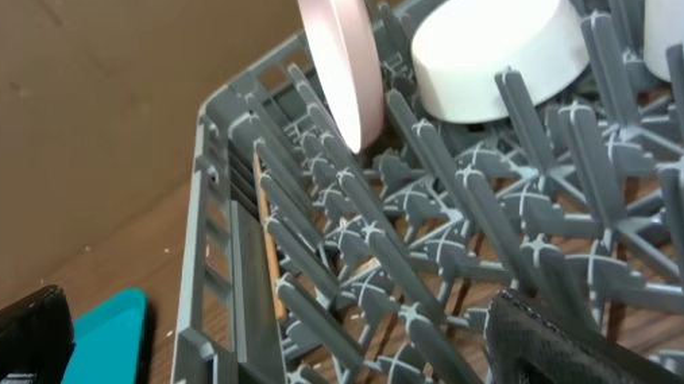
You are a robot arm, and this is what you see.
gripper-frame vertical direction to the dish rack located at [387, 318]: down
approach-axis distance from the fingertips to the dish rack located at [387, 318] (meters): 0.14
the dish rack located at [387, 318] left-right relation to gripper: right
